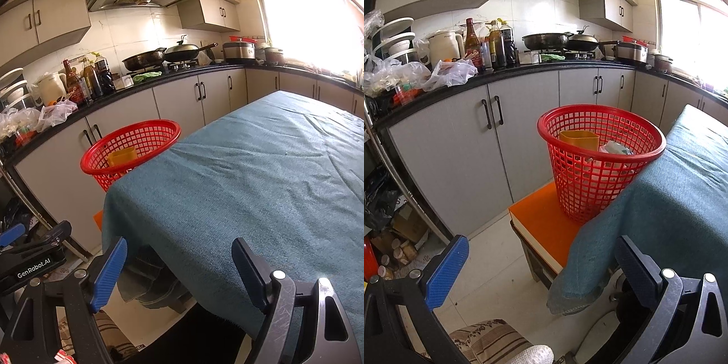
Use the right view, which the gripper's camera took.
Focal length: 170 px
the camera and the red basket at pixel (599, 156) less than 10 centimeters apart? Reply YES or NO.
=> NO.
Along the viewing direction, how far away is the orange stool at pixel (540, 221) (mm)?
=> 339 millimeters.
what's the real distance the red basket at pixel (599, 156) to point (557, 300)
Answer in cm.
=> 25.5 centimeters.
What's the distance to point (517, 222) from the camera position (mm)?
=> 362 millimeters.
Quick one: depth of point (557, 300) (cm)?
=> 25.8 centimeters.
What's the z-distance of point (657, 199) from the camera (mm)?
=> 148 millimeters.
